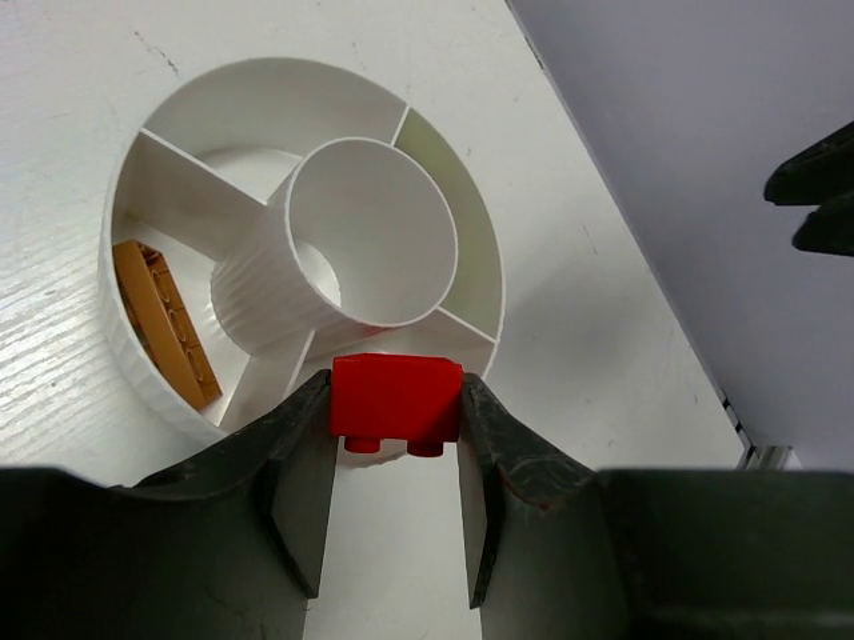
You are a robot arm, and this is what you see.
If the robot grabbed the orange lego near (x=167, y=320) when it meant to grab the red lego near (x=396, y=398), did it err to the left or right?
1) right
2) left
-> 2
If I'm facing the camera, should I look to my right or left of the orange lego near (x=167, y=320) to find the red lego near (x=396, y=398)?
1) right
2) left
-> 2
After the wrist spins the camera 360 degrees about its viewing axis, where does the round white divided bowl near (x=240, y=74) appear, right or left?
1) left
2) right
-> 1
